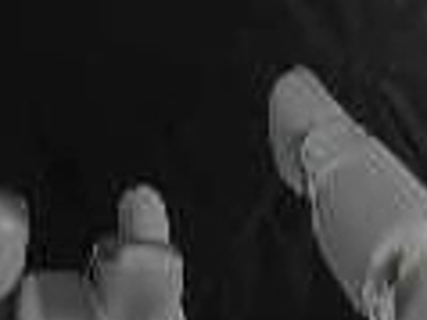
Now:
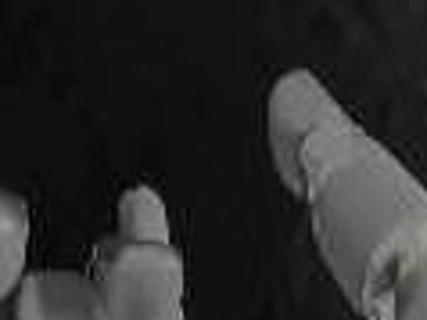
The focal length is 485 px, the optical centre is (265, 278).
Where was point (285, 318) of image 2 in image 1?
[230, 310]
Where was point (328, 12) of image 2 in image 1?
[285, 4]
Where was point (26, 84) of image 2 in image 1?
out of view
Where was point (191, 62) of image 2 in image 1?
[140, 50]
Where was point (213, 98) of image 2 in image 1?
[161, 86]
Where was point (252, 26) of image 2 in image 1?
[205, 15]
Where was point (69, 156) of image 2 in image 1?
[11, 141]
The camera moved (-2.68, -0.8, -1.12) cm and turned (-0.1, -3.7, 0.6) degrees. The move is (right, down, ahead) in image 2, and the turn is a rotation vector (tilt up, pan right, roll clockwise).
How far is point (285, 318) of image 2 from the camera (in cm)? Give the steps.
Match in image 1: (230, 310)
Lens distortion: too large to triangulate
Estimated depth ~ 56.9 cm
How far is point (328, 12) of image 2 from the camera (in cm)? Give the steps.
Match in image 1: (285, 4)
Lens distortion: too large to triangulate
Estimated depth ~ 72.9 cm
